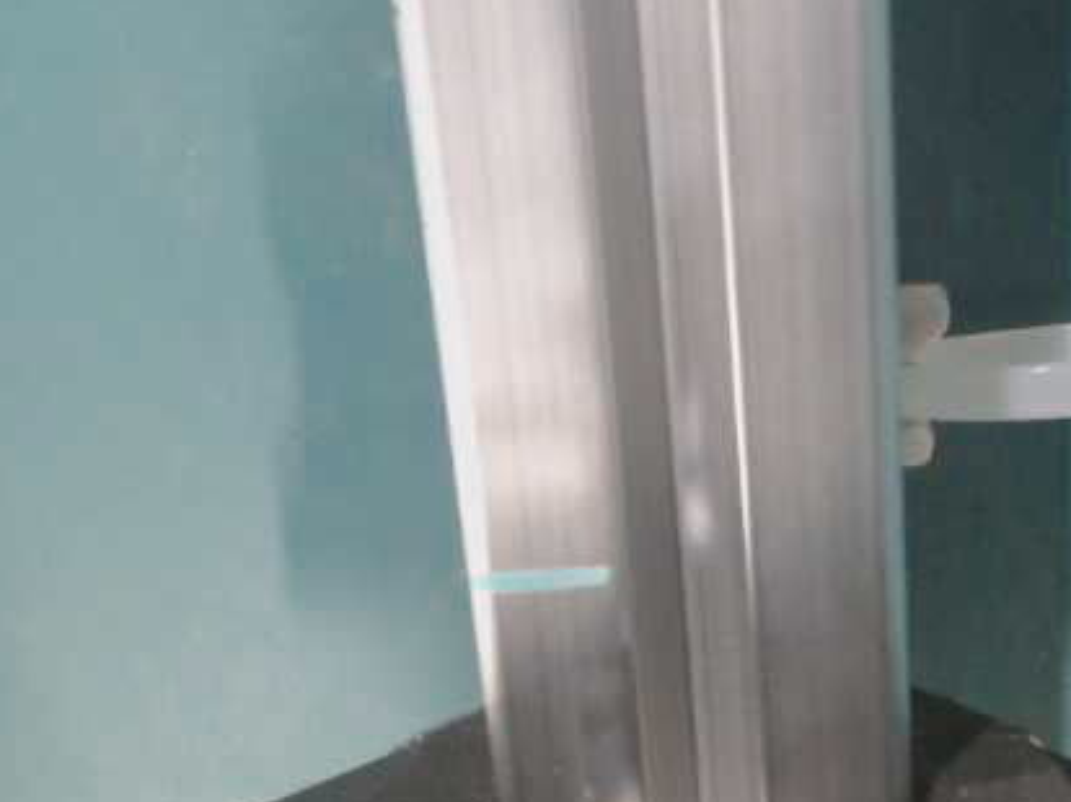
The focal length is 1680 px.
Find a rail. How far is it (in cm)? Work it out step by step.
Location: (671, 379)
Endpoints: (472, 600), (899, 586)
Apparent size = √((899 − 472)² + (600 − 586)²) = 427 px
Real size ≈ 3.0 cm
Distance = focal length × real size ÷ apparent size = 1680 × 3.0 ÷ 427 = 11.8 cm
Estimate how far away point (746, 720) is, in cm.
12.0
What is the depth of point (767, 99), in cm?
10.7
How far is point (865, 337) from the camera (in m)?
0.111
